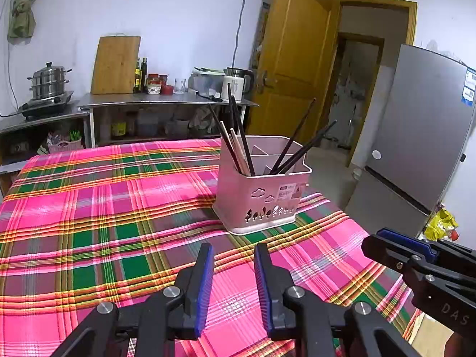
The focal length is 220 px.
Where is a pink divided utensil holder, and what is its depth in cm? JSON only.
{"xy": [249, 204], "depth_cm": 34.8}
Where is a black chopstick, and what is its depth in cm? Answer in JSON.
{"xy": [271, 170], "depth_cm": 36.4}
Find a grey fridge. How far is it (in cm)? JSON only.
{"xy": [419, 142], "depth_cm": 80.3}
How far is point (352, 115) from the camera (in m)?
3.56
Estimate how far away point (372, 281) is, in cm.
31.2
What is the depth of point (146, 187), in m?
0.44
